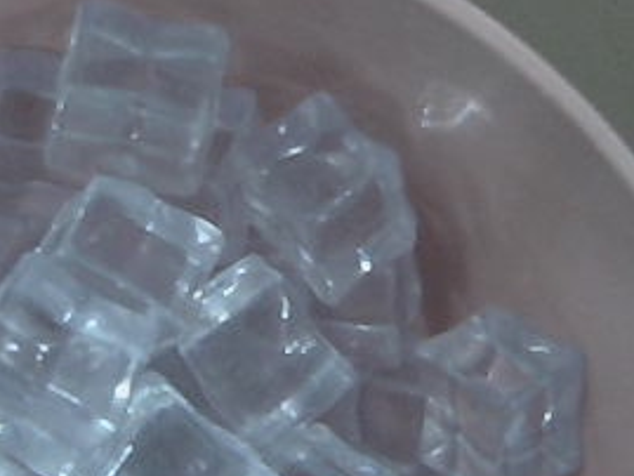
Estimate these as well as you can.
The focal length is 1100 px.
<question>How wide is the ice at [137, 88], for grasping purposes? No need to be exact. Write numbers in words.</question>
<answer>Twenty-four millimetres</answer>
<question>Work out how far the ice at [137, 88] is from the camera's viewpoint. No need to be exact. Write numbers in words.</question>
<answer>One hundred seventy millimetres</answer>
